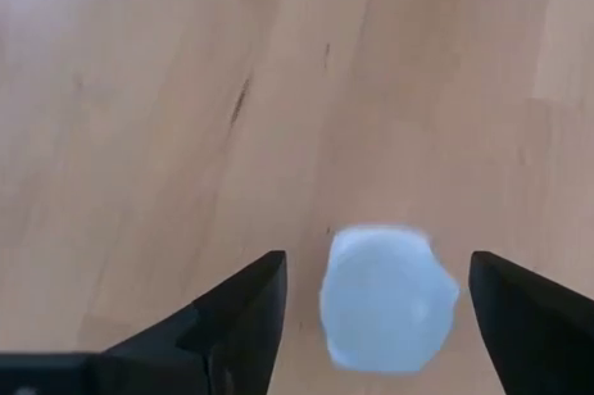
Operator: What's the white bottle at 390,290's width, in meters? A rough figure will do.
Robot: 0.04
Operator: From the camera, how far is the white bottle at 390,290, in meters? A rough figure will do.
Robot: 0.12
